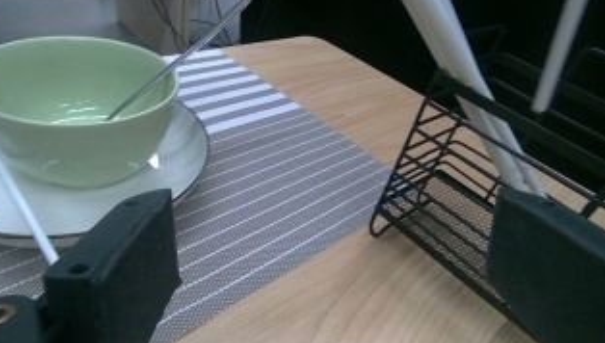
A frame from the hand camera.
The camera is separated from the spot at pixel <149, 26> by 1.715 m.
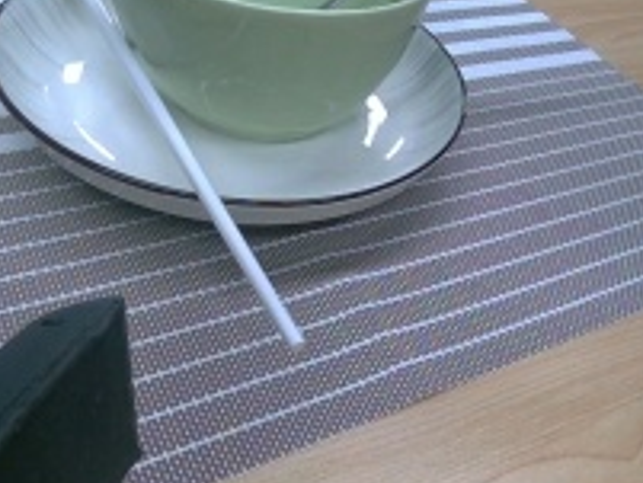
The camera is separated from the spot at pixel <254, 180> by 0.256 m.
